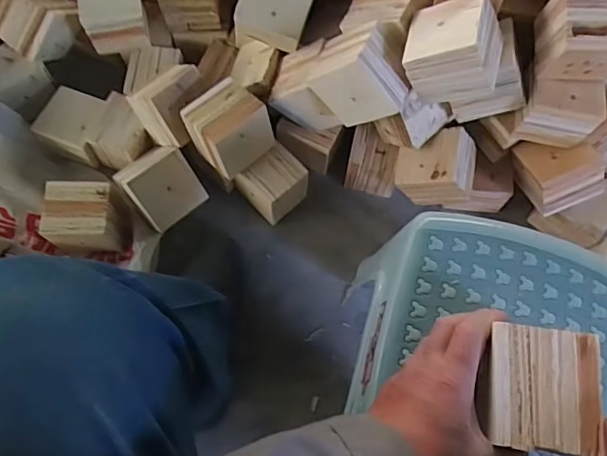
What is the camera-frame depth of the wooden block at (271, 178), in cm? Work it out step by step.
Opposite edges: (252, 205), (300, 162)
Physical size parallel to the image plane ≈ 10.5 cm
Size in pixels = √((300 - 252)² + (205 - 162)²) = 64 px
Focal length ≈ 520 px
Distance = focal length · physical size / size in pixels = 520 · 10.5 / 64 = 85.3 cm
